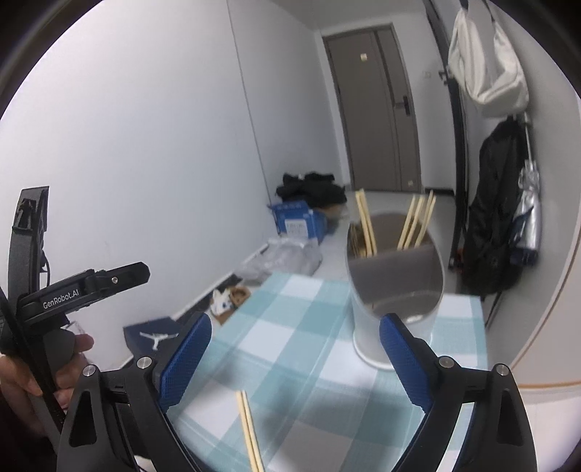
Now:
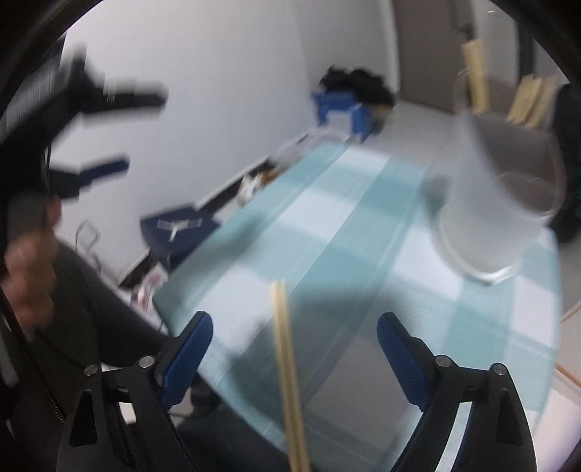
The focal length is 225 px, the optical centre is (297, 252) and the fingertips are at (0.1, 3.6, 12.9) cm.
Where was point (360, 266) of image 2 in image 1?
[297, 376]
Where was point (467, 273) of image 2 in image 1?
[379, 367]
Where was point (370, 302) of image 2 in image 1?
[304, 400]
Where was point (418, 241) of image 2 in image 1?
[341, 350]
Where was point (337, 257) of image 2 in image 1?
[280, 371]
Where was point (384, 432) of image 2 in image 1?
out of view
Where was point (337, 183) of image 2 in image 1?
[281, 312]
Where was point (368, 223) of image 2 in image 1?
[304, 342]
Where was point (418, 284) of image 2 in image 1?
[339, 383]
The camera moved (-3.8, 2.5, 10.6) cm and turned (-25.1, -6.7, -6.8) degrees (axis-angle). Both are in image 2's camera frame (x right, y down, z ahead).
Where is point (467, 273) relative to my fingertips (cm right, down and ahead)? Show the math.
Same point in image 1: (379, 367)
Lens distortion: too large to triangulate
Estimated depth ≈ 17.3 cm
Right of the camera ≈ 16.8 cm
Down from the camera ≈ 2.1 cm
Offset = (right, down, depth) - fingertips = (16.8, 2.1, 17.3) - (0.1, 3.6, 12.9) = (16.7, -1.5, 4.4) cm
Between the fingers? no
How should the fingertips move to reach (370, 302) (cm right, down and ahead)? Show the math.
Same point in image 1: (304, 400)
Lens distortion: too large to triangulate
Estimated depth ≈ 18.6 cm
Right of the camera ≈ 6.4 cm
Down from the camera ≈ 4.4 cm
Offset = (right, down, depth) - fingertips = (6.4, 4.4, 18.6) - (0.1, 3.6, 12.9) = (6.3, 0.8, 5.7) cm
Between the fingers? no
